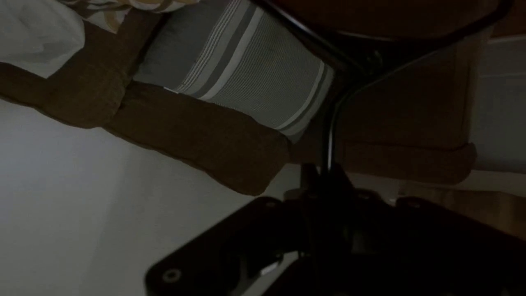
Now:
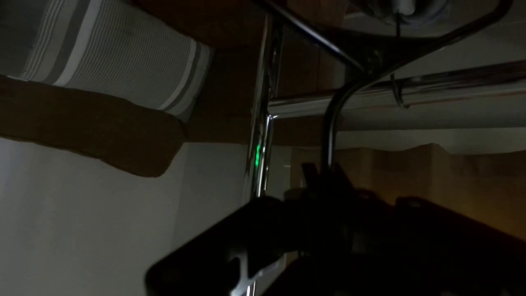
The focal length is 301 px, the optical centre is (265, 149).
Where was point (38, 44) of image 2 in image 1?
[200, 58]
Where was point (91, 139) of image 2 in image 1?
[208, 153]
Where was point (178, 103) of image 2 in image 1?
[295, 124]
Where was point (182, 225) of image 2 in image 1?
hidden
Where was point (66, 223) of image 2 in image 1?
[165, 231]
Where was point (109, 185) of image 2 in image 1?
[204, 197]
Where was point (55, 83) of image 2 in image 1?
[201, 97]
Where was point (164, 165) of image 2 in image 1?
[265, 184]
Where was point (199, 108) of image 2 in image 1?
[313, 130]
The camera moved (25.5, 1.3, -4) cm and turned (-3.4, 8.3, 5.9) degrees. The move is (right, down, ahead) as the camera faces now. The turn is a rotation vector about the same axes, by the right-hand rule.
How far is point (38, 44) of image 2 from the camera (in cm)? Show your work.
Same point in image 1: (200, 58)
Lens distortion: small
With the camera's turn undone = (200, 58) rotated by (3.4, -8.3, -5.9) degrees = (140, 43)
Disparity in x = 140 - 38 = 102 px
Pixels from centre = 140 - 265 = -125 px
Depth = (focal length * move right - pixels from centre * move ahead) / disparity = (301 * 25.5 - (-125) * (-4)) / 102 = (7675.5 - 500) / 102 = 7175.5 / 102 = 70.3 cm
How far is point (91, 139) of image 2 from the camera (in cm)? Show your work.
Same point in image 1: (208, 153)
Lens distortion: small
With the camera's turn undone = (208, 153) rotated by (3.4, -8.3, -5.9) degrees = (161, 143)
Disparity in x = 161 - 91 = 70 px
Pixels from centre = 161 - 265 = -104 px
Depth = (focal length * move right - pixels from centre * move ahead) / disparity = (301 * 25.5 - (-104) * (-4)) / 70 = (7675.5 - 416) / 70 = 7259.5 / 70 = 103.7 cm
